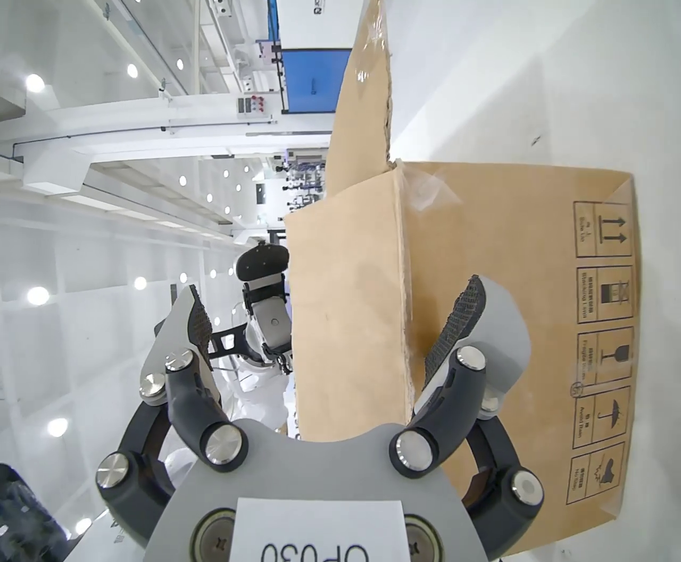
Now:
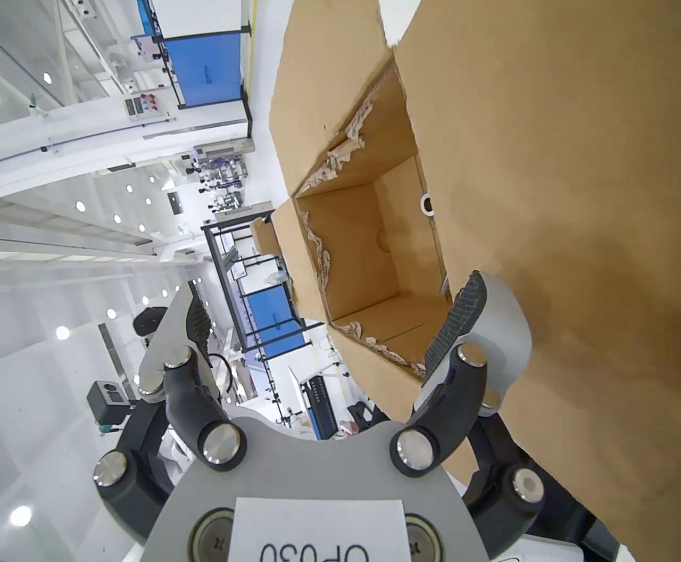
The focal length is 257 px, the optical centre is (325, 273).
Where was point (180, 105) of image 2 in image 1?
[283, 110]
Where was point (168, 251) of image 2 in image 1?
[243, 235]
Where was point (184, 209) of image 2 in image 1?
[266, 200]
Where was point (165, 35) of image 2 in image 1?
[282, 46]
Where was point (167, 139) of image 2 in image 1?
[266, 139]
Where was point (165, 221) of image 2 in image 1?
[248, 208]
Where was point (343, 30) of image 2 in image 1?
[360, 156]
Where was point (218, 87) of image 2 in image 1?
[320, 99]
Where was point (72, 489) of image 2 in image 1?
[105, 418]
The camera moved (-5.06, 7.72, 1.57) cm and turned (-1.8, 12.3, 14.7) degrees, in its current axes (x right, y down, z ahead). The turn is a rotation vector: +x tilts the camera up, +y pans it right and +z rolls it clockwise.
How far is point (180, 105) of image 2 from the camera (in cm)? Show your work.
Match in image 1: (283, 110)
Lens distortion: too large to triangulate
Estimated depth: about 380.3 cm
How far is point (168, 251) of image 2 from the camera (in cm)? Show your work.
Match in image 1: (243, 235)
Lens distortion: small
Without the rotation = (243, 235) rotated by (1.8, -12.3, -14.7) degrees = (168, 254)
Parallax in y = 254 - 251 = 3 px, too small to triangulate
Estimated depth: about 587.0 cm
